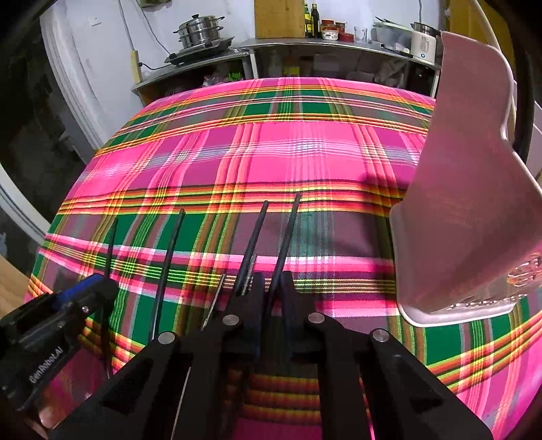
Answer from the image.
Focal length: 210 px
**Distance from point (x=200, y=345) to the thin metal utensil at (x=215, y=299) in inches?**
That's roughly 2.5 inches.

**what's the real distance point (x=243, y=286) to point (x=435, y=250)
I need it in inches.**
Close to 4.5 inches.

**Give me the depth of the thin metal utensil at (x=215, y=299). I need it in inches.**
I'd estimate 5.0 inches.

**How far is point (x=285, y=246) located from point (x=436, y=311) in inches?**
About 4.3 inches apart.

**Does point (x=153, y=273) fall at a range of less than 10 inches from the camera? Write 1 for yes and 0 for no.**
1

